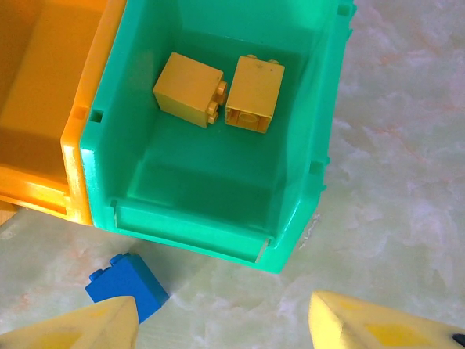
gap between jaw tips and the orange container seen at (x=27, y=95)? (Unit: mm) 237 mm away.
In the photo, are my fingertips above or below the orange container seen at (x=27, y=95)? The fingertips appear below the orange container seen at (x=27, y=95) in the photo.
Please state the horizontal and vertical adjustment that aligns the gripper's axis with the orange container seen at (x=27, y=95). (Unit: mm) You'd move 152 mm to the left and 39 mm up.
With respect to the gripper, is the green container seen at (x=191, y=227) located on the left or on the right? I'd say left.
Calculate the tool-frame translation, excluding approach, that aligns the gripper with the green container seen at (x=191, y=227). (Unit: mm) The alignment correction needed for the green container seen at (x=191, y=227) in the gripper's frame is 17 mm to the left and 24 mm down.
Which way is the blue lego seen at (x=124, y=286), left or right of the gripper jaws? Pretty sure it's left.
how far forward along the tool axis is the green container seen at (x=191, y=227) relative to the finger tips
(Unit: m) 0.085 m along the approach axis.
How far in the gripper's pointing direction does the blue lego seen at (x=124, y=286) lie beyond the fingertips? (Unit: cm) 7.5 cm or so.
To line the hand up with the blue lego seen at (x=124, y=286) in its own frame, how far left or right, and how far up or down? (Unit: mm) To line the gripper up with the blue lego seen at (x=124, y=286) in its own frame, it should move 58 mm to the left and 60 mm down.
